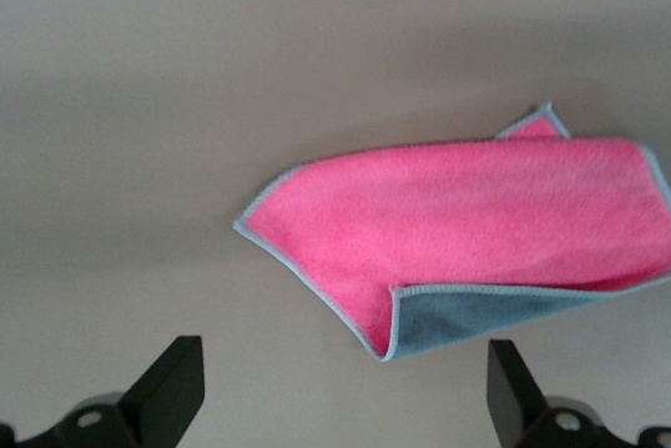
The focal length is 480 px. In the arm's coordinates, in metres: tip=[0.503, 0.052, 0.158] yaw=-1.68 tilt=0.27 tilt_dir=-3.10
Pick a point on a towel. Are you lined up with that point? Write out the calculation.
Towel: pixel (444, 242)
Where the gripper would land: (352, 174)
Gap right in the picture ≈ 0.064 m
Gap up in the picture ≈ -0.056 m
Picture right, in the arm's axes = (cos(yaw), sin(yaw)) = (cos(-1.68), sin(-1.68)) = (-0.109, -0.994)
Picture up, in the arm's axes = (-sin(yaw), cos(yaw)) = (0.994, -0.109)
Move = gap right · picture right + gap up · picture up = 0.064 · (-0.109, -0.994) + (-0.056) · (0.994, -0.109) = (-0.063, -0.058) m
New position = tip + move = (0.503, 0.052) + (-0.063, -0.058) = (0.440, -0.006) m
Distance to move = √((-0.063)² + (-0.058)²) = 0.086 m
Lined up (within 0.02 m)? 0.086 ≥ 0.02, so no
